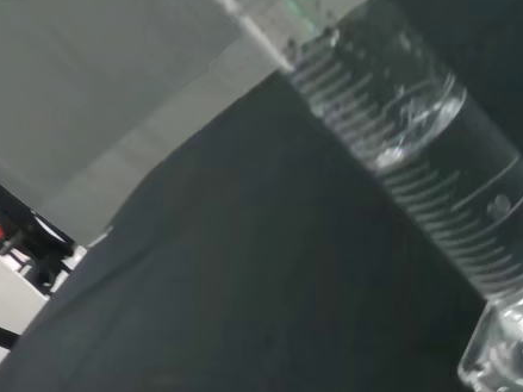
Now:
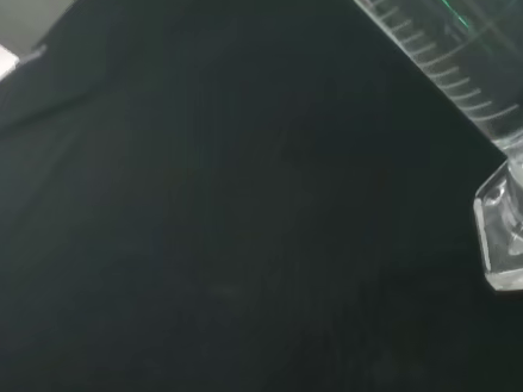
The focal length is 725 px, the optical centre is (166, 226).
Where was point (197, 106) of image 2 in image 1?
[240, 229]
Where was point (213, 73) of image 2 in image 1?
[256, 197]
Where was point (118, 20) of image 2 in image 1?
[176, 183]
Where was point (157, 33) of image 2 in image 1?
[208, 182]
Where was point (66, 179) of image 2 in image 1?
[121, 327]
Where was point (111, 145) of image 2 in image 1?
[163, 286]
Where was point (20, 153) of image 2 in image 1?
[85, 316]
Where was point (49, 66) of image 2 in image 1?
[116, 237]
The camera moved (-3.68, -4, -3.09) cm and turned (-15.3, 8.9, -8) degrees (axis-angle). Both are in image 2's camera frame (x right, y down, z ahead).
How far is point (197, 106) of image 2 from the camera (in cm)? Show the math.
In image 1: (240, 229)
Lens distortion: small
With the camera's turn undone = (240, 229) rotated by (15.3, -8.9, 8) degrees = (140, 34)
Disparity in y = 34 - 106 = -72 px
Pixels from centre = 34 - 226 = -192 px
Depth = (focal length * move down - pixels from centre * move ahead) / disparity = (725 * (-4) - (-192) * (-3.09)) / (-72) = (-2900 - 593.28) / (-72) = -3493.28 / (-72) = 48.5 cm
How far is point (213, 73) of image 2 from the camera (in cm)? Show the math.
In image 1: (256, 197)
Lens distortion: small
With the camera's turn undone = (256, 197) rotated by (15.3, -8.9, 8) degrees = (161, 3)
Disparity in y = 3 - 73 = -70 px
Pixels from centre = 3 - 226 = -223 px
Depth = (focal length * move down - pixels from centre * move ahead) / disparity = (725 * (-4) - (-223) * (-3.09)) / (-70) = (-2900 - 689.07) / (-70) = -3589.07 / (-70) = 51.3 cm
